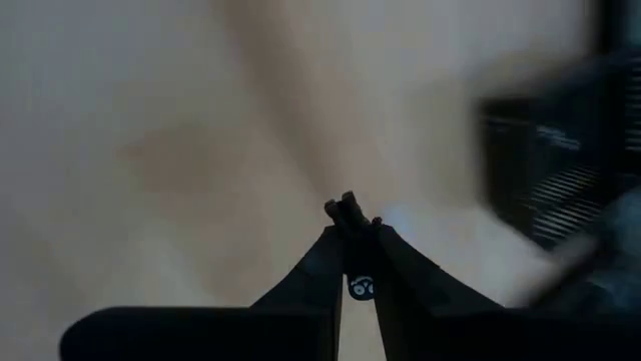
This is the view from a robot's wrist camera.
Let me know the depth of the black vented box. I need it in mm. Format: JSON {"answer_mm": 266}
